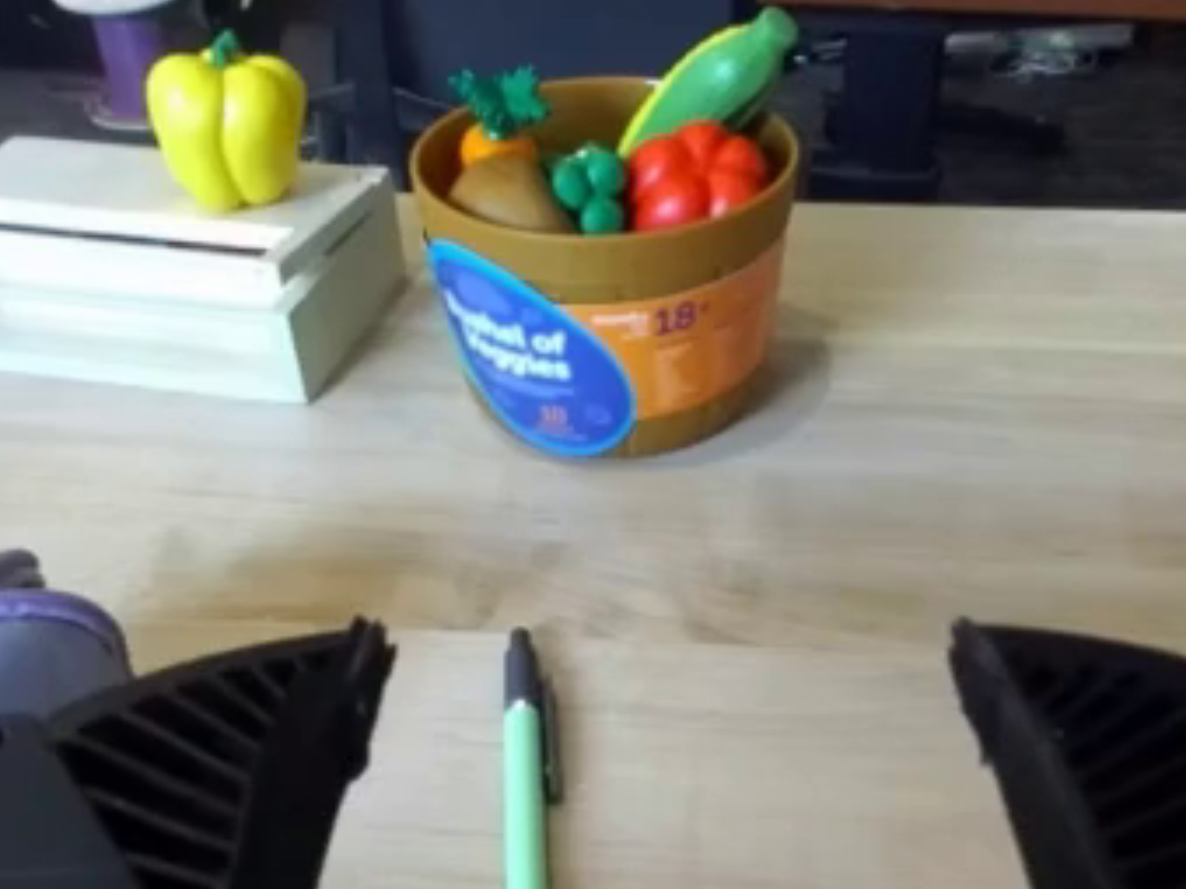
Prompt: Edge to edge, how wide is the yellow toy pepper near x=229, y=96?
Response: roughly 2.2 inches

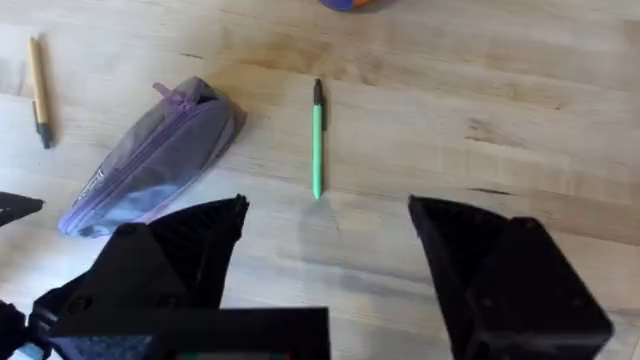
Prompt: Edge to edge, how wide is the pencil pouch near x=181, y=135?
Response: roughly 3.2 inches

